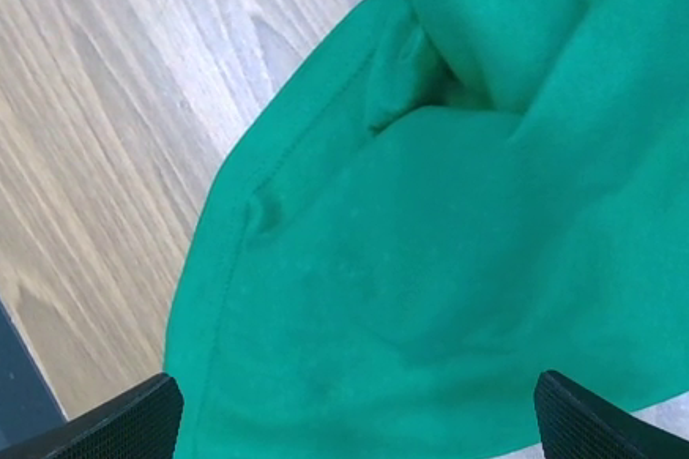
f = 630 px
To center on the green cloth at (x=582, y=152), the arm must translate right.
